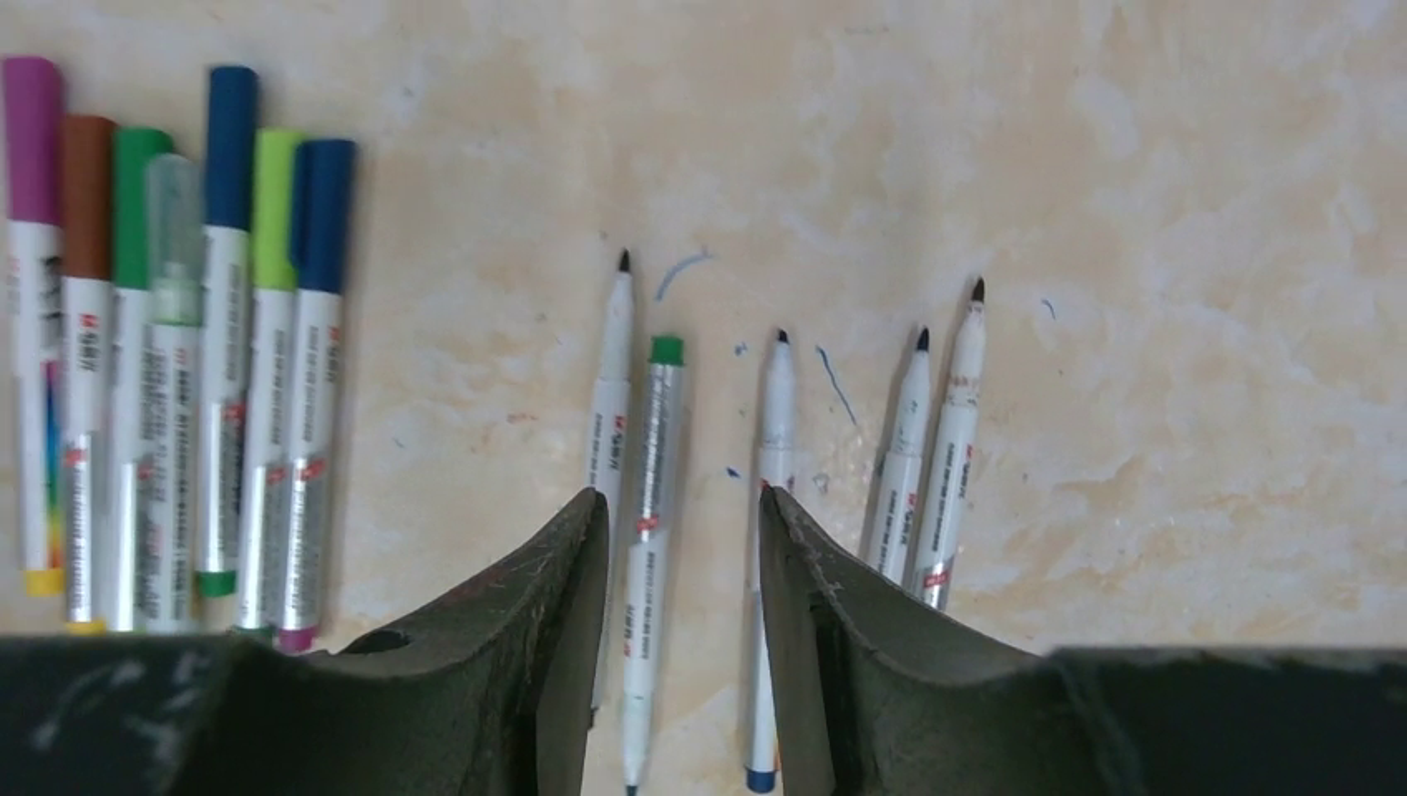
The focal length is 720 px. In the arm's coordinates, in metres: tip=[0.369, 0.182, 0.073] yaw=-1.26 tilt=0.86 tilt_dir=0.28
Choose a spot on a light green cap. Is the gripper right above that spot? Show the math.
Light green cap: at (276, 145)
Going straight down, the gripper lands at: (682, 472)
Offset right in the picture ≈ -0.107 m
Offset up in the picture ≈ 0.087 m
Picture right, in the arm's axes = (cos(yaw), sin(yaw)) = (cos(-1.26), sin(-1.26)) = (0.306, -0.952)
Picture up, in the arm's axes = (-sin(yaw), cos(yaw)) = (0.952, 0.306)
Move = offset right × picture right + offset up × picture up = -0.107 × (0.306, -0.952) + 0.087 × (0.952, 0.306) = (0.050, 0.128) m
New position = tip + move = (0.369, 0.182) + (0.050, 0.128) = (0.419, 0.310) m
Length of the move = √(0.050² + 0.128²) = 0.137 m
Lined up (within 0.02 m)? 0.137 ≥ 0.02, so no
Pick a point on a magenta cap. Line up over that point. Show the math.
Magenta cap: at (42, 145)
Going straight down, the gripper lands at: (682, 472)
Offset right in the picture ≈ -0.167 m
Offset up in the picture ≈ 0.086 m
Picture right, in the arm's axes = (cos(yaw), sin(yaw)) = (cos(-1.26), sin(-1.26)) = (0.306, -0.952)
Picture up, in the arm's axes = (-sin(yaw), cos(yaw)) = (0.952, 0.306)
Move = offset right × picture right + offset up × picture up = -0.167 × (0.306, -0.952) + 0.086 × (0.952, 0.306) = (0.031, 0.185) m
New position = tip + move = (0.369, 0.182) + (0.031, 0.185) = (0.400, 0.367) m
Length of the move = √(0.031² + 0.185²) = 0.188 m
Lined up already (within 0.02 m)? 0.188 ≥ 0.02, so no
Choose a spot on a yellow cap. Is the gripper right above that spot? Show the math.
Yellow cap: at (42, 579)
Going straight down, the gripper lands at: (682, 472)
Offset right in the picture ≈ -0.173 m
Offset up in the picture ≈ -0.028 m
Picture right, in the arm's axes = (cos(yaw), sin(yaw)) = (cos(-1.26), sin(-1.26)) = (0.306, -0.952)
Picture up, in the arm's axes = (-sin(yaw), cos(yaw)) = (0.952, 0.306)
Move = offset right × picture right + offset up × picture up = -0.173 × (0.306, -0.952) + (-0.028) × (0.952, 0.306) = (-0.080, 0.156) m
New position = tip + move = (0.369, 0.182) + (-0.080, 0.156) = (0.289, 0.338) m
Length of the move = √((-0.080)² + 0.156²) = 0.175 m
Lined up (within 0.02 m)? 0.175 ≥ 0.02, so no
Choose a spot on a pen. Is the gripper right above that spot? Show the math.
Pen: at (944, 501)
Going straight down, the gripper lands at: (682, 472)
Offset right in the picture ≈ 0.074 m
Offset up in the picture ≈ -0.008 m
Picture right, in the arm's axes = (cos(yaw), sin(yaw)) = (cos(-1.26), sin(-1.26)) = (0.306, -0.952)
Picture up, in the arm's axes = (-sin(yaw), cos(yaw)) = (0.952, 0.306)
Move = offset right × picture right + offset up × picture up = 0.074 × (0.306, -0.952) + (-0.008) × (0.952, 0.306) = (0.015, -0.073) m
New position = tip + move = (0.369, 0.182) + (0.015, -0.073) = (0.384, 0.109) m
Length of the move = √(0.015² + (-0.073)²) = 0.075 m
Lined up (within 0.02 m)? 0.075 ≥ 0.02, so no
